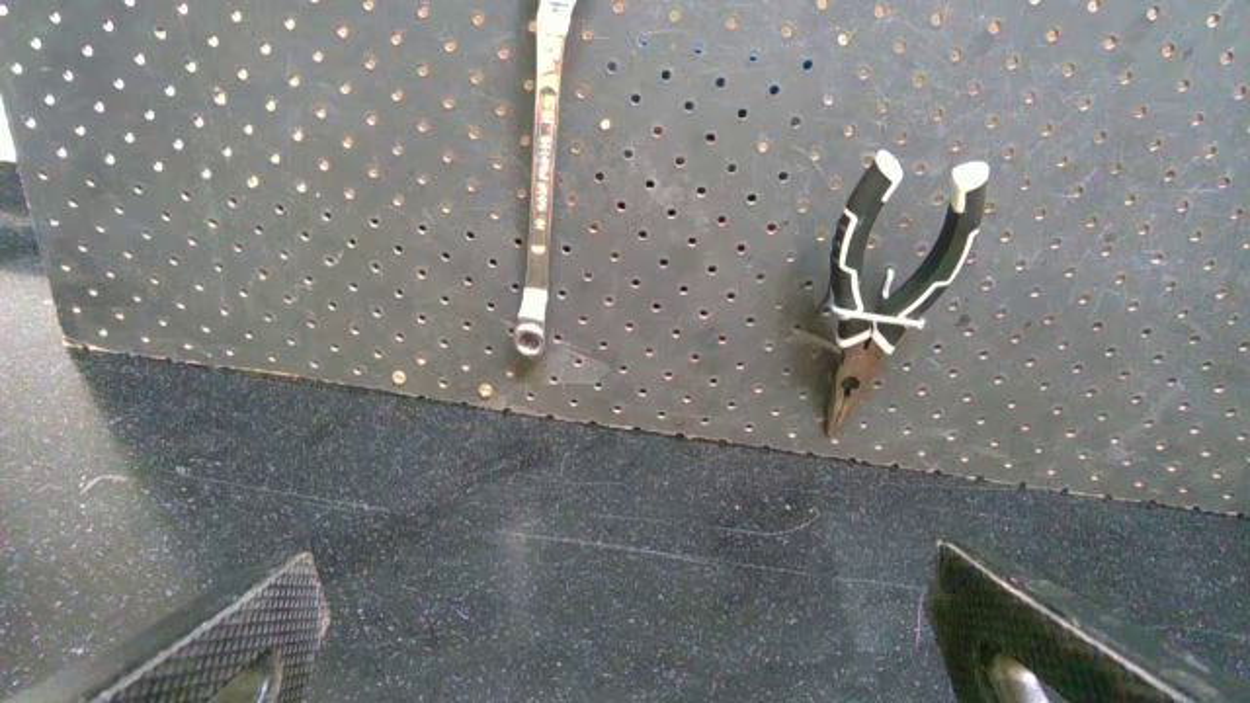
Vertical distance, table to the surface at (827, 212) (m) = 0.141
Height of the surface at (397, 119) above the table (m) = 0.156
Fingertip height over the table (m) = 0.150
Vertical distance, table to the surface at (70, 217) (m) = 0.082
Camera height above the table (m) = 0.230
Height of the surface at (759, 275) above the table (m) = 0.103
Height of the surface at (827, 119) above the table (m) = 0.183
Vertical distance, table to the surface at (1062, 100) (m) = 0.206
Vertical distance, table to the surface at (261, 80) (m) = 0.166
